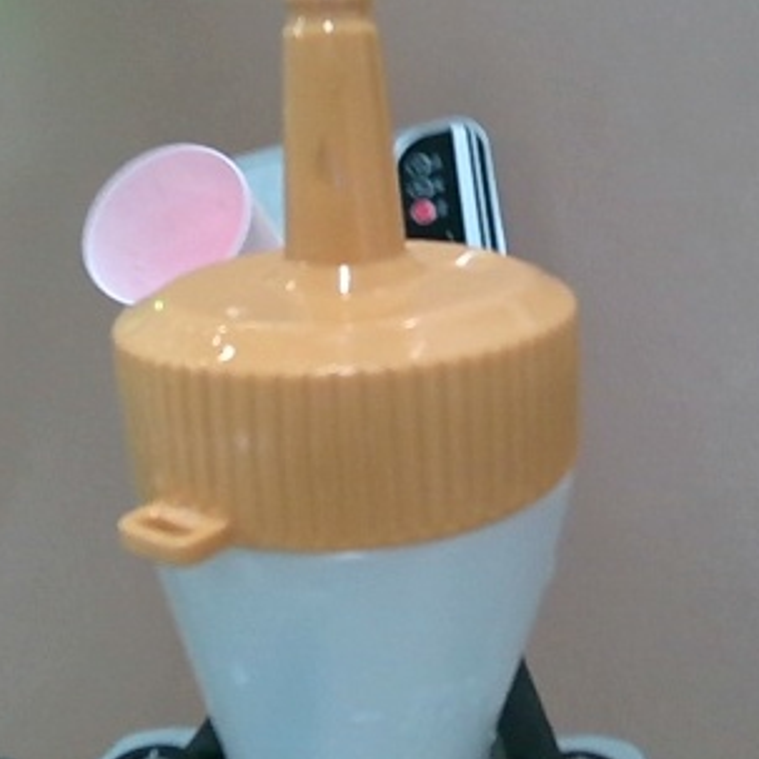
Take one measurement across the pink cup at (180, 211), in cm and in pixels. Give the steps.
Real size ~ 7.7 cm
Edges: (84, 248), (248, 185)
Apparent size = sqrt((248 - 84)**2 + (248 - 185)**2) = 176 px
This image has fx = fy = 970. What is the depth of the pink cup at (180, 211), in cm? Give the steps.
Distance = focal length * real size / apparent size = 970 * 7.7 / 176 = 42.4 cm
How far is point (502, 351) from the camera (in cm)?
9.2
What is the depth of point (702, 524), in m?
0.423
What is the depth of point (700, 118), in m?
0.502
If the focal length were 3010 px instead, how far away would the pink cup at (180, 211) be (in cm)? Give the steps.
Distance = focal length * real size / apparent size = 3010 * 7.7 / 176 = 131.7 cm
